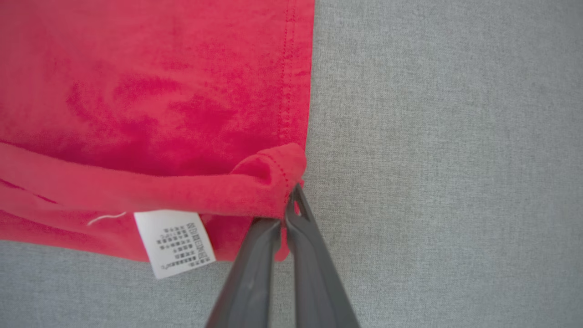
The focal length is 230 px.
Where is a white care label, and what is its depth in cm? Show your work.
Position in the image: (175, 241)
Opposite edges: (165, 211), (186, 271)
Size in the image = sqrt((186 - 165)^2 + (271 - 211)^2) = 64 px
Physical size: about 2.7 cm
Distance = focal length * physical size / size in the image = 230 * 2.7 / 64 = 9.7 cm
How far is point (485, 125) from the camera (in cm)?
15.3
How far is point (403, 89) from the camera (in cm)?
14.7
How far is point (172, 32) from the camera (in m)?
0.13
